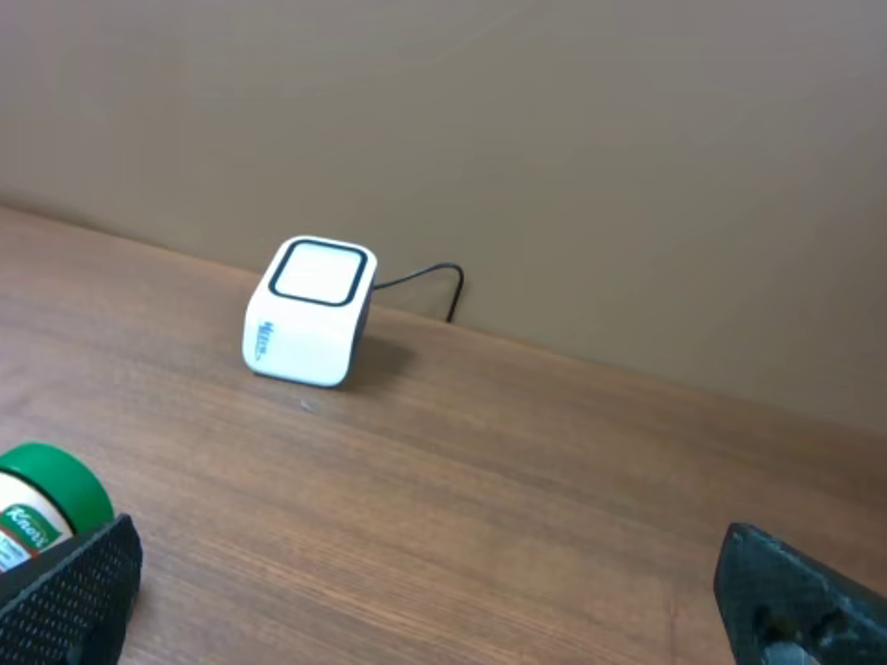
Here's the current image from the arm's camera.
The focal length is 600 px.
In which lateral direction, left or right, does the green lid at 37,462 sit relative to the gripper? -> It's left for the green lid at 37,462.
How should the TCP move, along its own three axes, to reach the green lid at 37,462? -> Move 18.0 cm to the left, 9.7 cm down and 15.0 cm forward.
